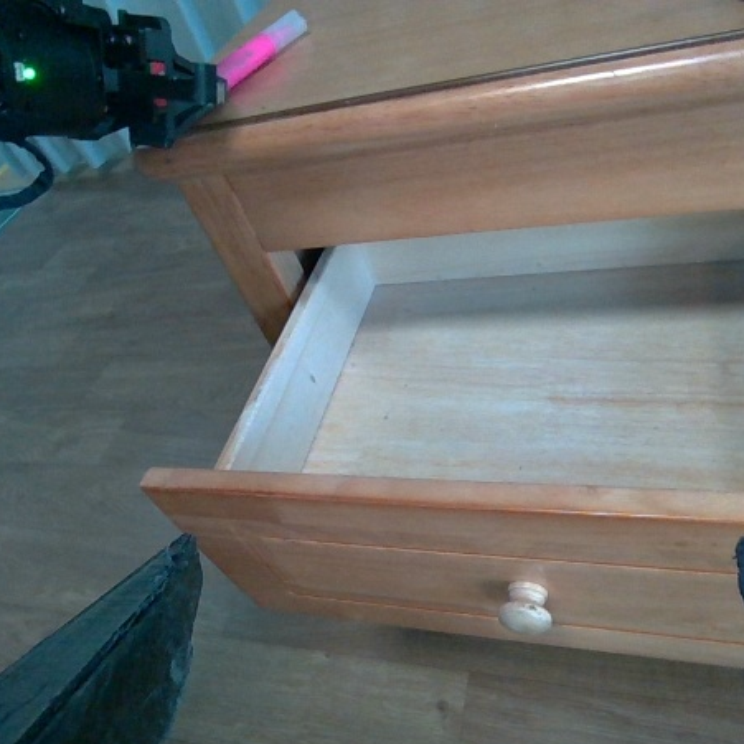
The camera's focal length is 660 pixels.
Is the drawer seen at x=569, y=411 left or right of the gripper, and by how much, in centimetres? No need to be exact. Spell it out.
Right: ten centimetres
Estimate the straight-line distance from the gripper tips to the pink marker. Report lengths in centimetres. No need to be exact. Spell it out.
Forty centimetres
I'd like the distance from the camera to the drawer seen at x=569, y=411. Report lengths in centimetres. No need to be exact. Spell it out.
Forty-two centimetres
